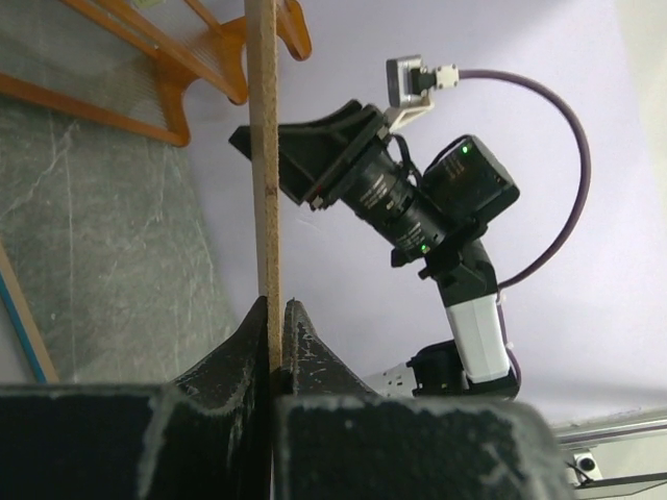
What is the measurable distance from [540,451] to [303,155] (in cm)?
35.5

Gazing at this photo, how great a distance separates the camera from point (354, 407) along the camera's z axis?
0.03m

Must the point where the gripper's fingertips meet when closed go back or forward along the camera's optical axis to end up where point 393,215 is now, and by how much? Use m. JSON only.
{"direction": "forward", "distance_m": 0.259}

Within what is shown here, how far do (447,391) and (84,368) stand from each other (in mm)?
435

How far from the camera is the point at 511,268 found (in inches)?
36.47

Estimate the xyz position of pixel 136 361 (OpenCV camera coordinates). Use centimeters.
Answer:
(-26.0, 14.7, 57.2)

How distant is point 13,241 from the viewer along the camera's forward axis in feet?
1.39

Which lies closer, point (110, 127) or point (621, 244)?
point (110, 127)

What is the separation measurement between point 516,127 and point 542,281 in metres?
0.31

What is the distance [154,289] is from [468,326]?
452 millimetres

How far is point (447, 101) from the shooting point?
0.91m

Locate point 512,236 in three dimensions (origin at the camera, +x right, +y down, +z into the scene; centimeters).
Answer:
(35.5, -2.6, 92.1)

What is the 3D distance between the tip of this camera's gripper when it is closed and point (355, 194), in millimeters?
260

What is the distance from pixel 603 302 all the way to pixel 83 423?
104.7 centimetres

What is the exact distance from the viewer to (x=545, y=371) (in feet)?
3.09

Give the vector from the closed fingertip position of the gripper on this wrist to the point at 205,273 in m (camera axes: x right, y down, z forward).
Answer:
(-0.233, 0.027, 0.714)

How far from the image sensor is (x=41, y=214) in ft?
1.54

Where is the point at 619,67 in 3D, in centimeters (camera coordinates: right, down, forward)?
(53.4, -34.2, 87.4)

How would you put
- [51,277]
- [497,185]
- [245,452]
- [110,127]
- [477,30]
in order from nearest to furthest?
[245,452]
[497,185]
[51,277]
[110,127]
[477,30]

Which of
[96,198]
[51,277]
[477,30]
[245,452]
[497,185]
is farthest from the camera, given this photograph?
[477,30]

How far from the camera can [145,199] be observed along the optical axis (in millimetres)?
704

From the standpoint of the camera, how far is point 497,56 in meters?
0.89

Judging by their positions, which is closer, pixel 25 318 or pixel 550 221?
pixel 25 318

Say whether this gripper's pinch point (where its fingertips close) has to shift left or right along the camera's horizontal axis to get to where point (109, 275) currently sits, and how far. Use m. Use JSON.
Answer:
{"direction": "left", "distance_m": 0.273}

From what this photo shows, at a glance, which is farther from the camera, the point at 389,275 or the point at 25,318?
the point at 389,275

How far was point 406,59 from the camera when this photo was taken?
15.39 inches

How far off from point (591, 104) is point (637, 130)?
97mm
